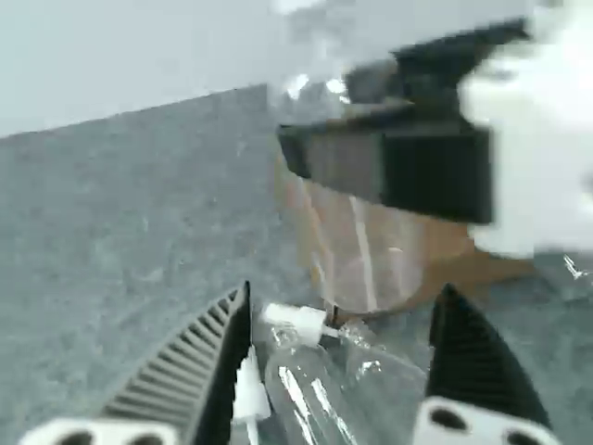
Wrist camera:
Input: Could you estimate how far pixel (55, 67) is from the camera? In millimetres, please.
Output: Estimated at 388 millimetres.
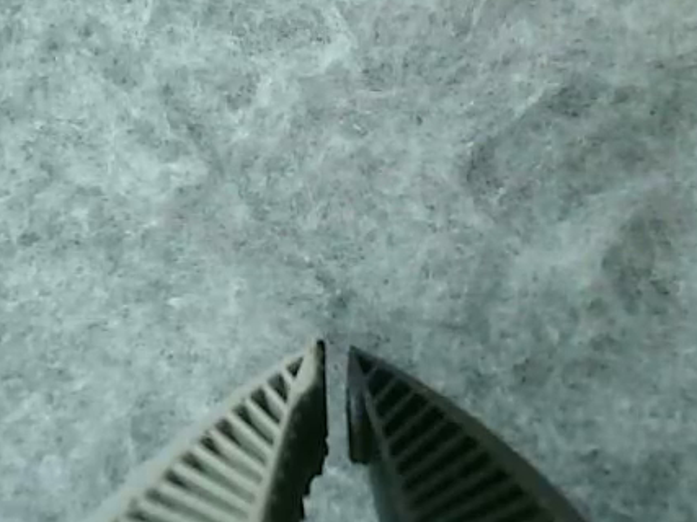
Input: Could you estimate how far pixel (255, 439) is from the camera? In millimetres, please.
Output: Estimated at 107 millimetres.
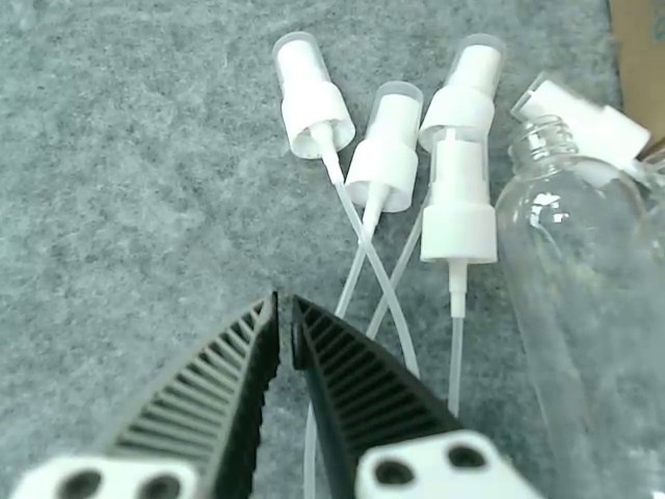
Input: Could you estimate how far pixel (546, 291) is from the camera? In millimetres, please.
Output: Estimated at 142 millimetres.
